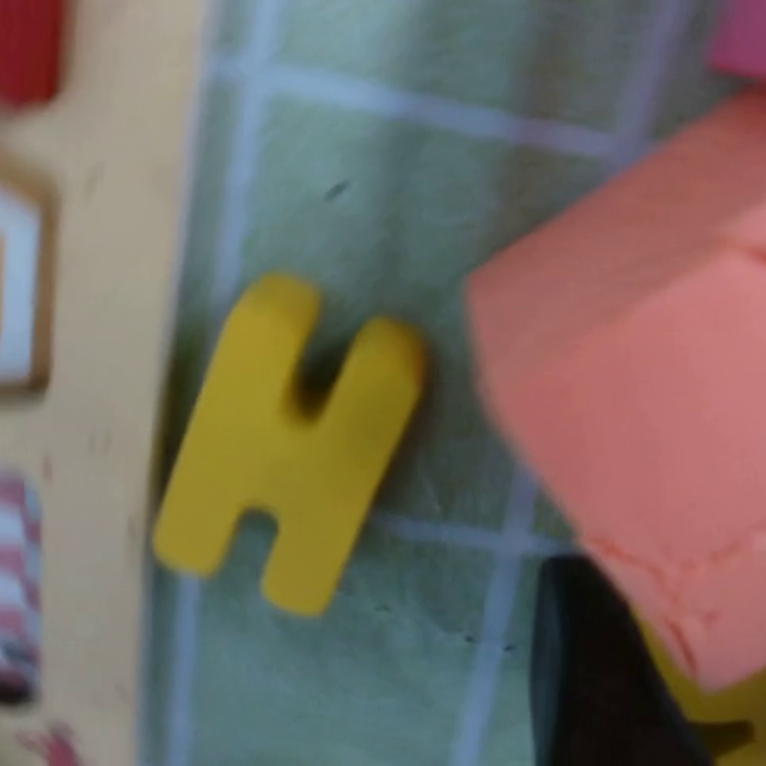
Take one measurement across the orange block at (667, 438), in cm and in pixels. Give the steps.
Actual span ≈ 4.6 cm
Edges: (667, 147), (667, 645)
Span in the image = 645 - 147 = 498 px
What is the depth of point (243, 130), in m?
0.105
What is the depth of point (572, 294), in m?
0.082
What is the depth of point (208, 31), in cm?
9.7
